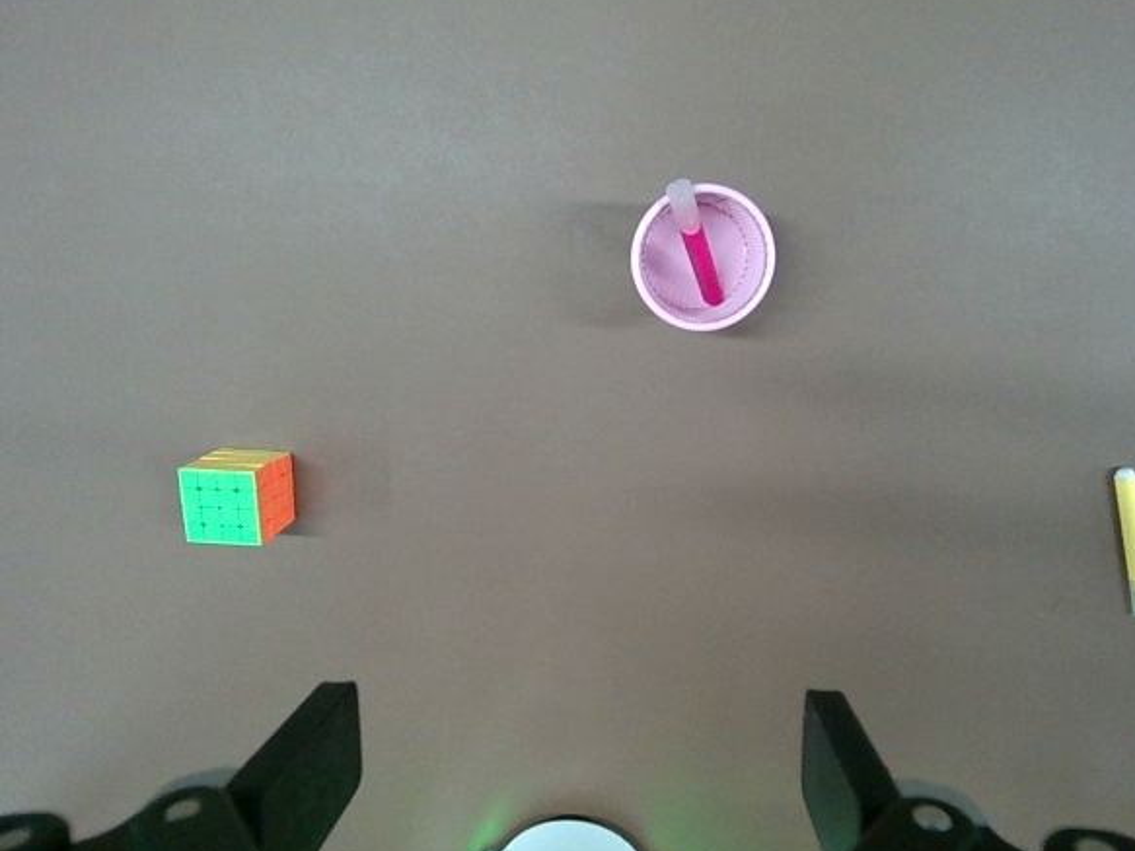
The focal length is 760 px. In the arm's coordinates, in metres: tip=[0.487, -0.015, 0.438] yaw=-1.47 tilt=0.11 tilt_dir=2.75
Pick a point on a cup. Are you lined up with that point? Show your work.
Cup: pixel (655, 295)
Where the gripper would land: (645, 422)
Gap right in the image ≈ 0.009 m
Gap up in the image ≈ 0.098 m
Image right, in the arm's axes = (cos(yaw), sin(yaw)) = (cos(-1.47), sin(-1.47)) = (0.101, -0.995)
Image up, in the arm's axes = (-sin(yaw), cos(yaw)) = (0.995, 0.101)
Move = gap right × image right + gap up × image up = 0.009 × (0.101, -0.995) + 0.098 × (0.995, 0.101) = (0.098, 0.001) m
Goal = tip + move = (0.487, -0.015) + (0.098, 0.001) = (0.585, -0.014) m
Distance to move = √(0.098² + 0.001²) = 0.098 m
Lined up (within 0.02 m)? 0.098 ≥ 0.02, so no
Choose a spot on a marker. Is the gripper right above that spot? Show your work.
Marker: pixel (695, 259)
Where the gripper would land: (645, 422)
Gap right in the image ≈ 0.037 m
Gap up in the image ≈ 0.120 m
Image right, in the arm's axes = (cos(yaw), sin(yaw)) = (cos(-1.47), sin(-1.47)) = (0.101, -0.995)
Image up, in the arm's axes = (-sin(yaw), cos(yaw)) = (0.995, 0.101)
Move = gap right × image right + gap up × image up = 0.037 × (0.101, -0.995) + 0.120 × (0.995, 0.101) = (0.123, -0.025) m
Goal = tip + move = (0.487, -0.015) + (0.123, -0.025) = (0.610, -0.040) m
Distance to move = √(0.123² + (-0.025)²) = 0.126 m
Lined up (within 0.02 m)? 0.126 ≥ 0.02, so no
